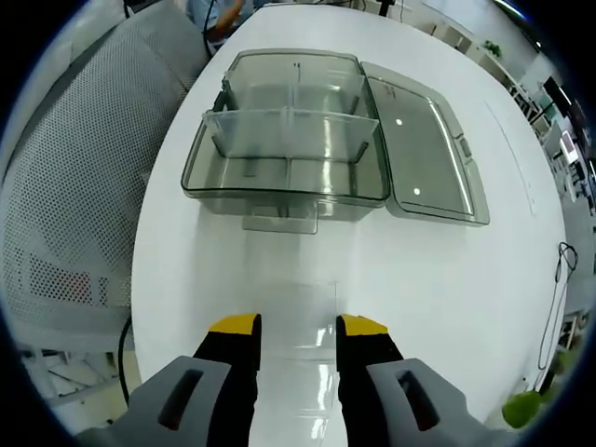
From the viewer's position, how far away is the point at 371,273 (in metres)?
0.131

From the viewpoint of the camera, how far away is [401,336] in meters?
0.119

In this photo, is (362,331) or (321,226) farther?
(321,226)

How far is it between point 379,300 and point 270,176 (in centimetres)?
12.2

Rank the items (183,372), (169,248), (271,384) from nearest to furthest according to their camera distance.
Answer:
(183,372), (271,384), (169,248)

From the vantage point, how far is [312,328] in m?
0.121

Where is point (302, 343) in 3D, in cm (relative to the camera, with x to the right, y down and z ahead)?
(0.2, 7.9, 11.8)

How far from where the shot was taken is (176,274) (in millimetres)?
126

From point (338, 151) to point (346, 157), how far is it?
0.011 m

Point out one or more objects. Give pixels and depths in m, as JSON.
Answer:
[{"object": "short divider", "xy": [309, 358], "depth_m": 0.115}]

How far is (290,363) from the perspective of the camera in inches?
4.48

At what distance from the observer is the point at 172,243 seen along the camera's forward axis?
0.131 metres

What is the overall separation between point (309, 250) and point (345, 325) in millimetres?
58

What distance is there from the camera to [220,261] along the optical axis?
0.130 m

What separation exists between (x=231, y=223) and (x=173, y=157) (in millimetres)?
95

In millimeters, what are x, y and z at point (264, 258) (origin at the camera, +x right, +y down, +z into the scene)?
(-23, 21, 132)

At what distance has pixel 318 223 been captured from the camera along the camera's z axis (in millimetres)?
138

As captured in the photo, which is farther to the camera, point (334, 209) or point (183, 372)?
point (334, 209)
